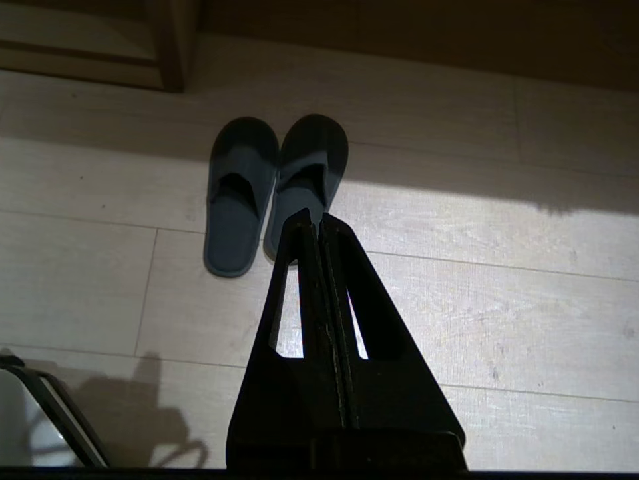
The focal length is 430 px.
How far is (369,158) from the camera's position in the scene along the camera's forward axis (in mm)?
751

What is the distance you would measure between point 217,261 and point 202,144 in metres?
0.206

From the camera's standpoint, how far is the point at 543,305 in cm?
72.9

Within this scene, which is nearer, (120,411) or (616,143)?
(120,411)

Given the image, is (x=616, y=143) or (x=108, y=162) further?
(x=616, y=143)

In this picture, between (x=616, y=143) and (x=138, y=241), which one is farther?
(x=616, y=143)

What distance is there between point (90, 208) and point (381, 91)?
1.771 ft

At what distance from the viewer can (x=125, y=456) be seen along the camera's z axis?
1.813 ft

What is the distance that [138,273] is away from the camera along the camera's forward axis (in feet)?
2.058

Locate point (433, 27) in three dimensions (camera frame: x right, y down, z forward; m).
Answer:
(0.220, -0.415, 0.854)

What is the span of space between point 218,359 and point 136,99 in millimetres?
454

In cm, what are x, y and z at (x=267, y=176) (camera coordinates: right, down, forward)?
(-8.4, -10.2, 68.0)

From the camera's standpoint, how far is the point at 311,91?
2.519 feet

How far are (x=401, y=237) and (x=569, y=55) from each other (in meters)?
0.539

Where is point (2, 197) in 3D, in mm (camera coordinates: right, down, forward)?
(-492, -66, 622)

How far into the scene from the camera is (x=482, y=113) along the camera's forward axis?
815 mm

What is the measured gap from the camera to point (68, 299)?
23.52 inches

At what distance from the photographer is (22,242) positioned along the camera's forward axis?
1.996 feet

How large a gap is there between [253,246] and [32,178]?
36.7 centimetres

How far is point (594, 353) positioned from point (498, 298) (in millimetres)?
174

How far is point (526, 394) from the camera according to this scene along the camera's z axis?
68.1cm
